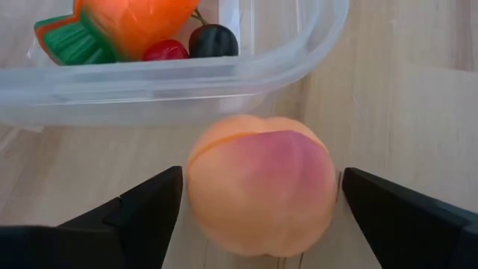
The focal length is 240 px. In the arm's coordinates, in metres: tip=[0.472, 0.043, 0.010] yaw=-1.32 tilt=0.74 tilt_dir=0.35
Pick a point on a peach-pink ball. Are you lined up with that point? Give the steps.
Peach-pink ball: at (260, 190)
Going straight down, the gripper lands at: (261, 178)
Error right in the picture ≈ -0.001 m
Error up in the picture ≈ -0.010 m
Picture right, in the arm's axes = (cos(yaw), sin(yaw)) = (cos(-1.32), sin(-1.32)) = (0.248, -0.969)
Picture up, in the arm's axes = (-sin(yaw), cos(yaw)) = (0.969, 0.248)
Move = error right * picture right + error up * picture up = -0.001 * (0.248, -0.969) + (-0.010) * (0.969, 0.248) = (-0.010, -0.002) m
New position = tip + move = (0.472, 0.043) + (-0.010, -0.002) = (0.462, 0.041) m
Distance to move = sqrt((-0.010)^2 + (-0.002)^2) = 0.010 m
Lined up (within 0.02 m)? 0.010 < 0.02, so yes
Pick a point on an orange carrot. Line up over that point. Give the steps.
Orange carrot: at (134, 22)
Going straight down, the gripper lands at: (261, 178)
Error right in the picture ≈ -0.053 m
Error up in the picture ≈ 0.062 m
Picture right, in the arm's axes = (cos(yaw), sin(yaw)) = (cos(-1.32), sin(-1.32)) = (0.248, -0.969)
Picture up, in the arm's axes = (-sin(yaw), cos(yaw)) = (0.969, 0.248)
Move = error right * picture right + error up * picture up = -0.053 * (0.248, -0.969) + 0.062 * (0.969, 0.248) = (0.047, 0.067) m
New position = tip + move = (0.472, 0.043) + (0.047, 0.067) = (0.519, 0.110) m
Distance to move = sqrt(0.047^2 + 0.067^2) = 0.082 m
Lined up to begin with (within 0.02 m)? 0.082 >= 0.02, so no
